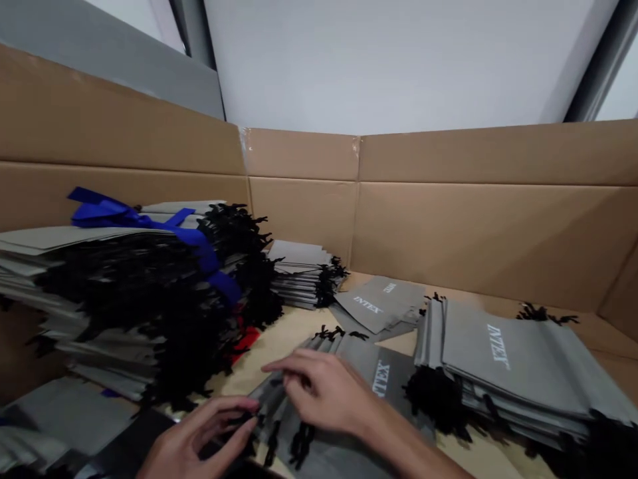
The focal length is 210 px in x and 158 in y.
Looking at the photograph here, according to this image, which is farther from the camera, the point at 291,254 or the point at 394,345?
the point at 291,254

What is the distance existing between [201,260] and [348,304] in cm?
40.8

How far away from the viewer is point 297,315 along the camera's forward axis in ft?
1.777

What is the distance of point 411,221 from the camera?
0.654 m

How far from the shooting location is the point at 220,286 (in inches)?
14.73

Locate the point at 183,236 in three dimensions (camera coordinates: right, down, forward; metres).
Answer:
(-0.178, -0.006, 0.297)

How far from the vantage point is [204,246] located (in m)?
0.322

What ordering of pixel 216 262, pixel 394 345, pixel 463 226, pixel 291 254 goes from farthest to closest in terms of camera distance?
pixel 291 254 → pixel 463 226 → pixel 394 345 → pixel 216 262

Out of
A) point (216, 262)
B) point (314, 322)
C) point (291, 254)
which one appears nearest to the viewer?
point (216, 262)

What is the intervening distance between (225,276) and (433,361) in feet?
1.190

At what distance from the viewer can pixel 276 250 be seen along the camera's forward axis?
2.413 ft

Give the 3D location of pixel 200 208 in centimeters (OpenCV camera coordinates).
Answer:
(-18.4, -6.6, 34.8)

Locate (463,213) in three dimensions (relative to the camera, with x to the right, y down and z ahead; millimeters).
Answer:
(426, -101, 575)

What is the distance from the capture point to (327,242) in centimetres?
77.5

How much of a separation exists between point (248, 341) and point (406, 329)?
1.145 feet

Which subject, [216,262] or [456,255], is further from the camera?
[456,255]

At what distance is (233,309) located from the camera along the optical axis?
40.8cm

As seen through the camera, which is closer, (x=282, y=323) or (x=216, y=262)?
(x=216, y=262)

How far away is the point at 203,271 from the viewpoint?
1.092 ft

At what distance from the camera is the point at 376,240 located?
72.6cm

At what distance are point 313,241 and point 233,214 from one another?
433mm

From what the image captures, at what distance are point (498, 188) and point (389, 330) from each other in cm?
57.3

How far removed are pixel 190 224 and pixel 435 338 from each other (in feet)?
1.436
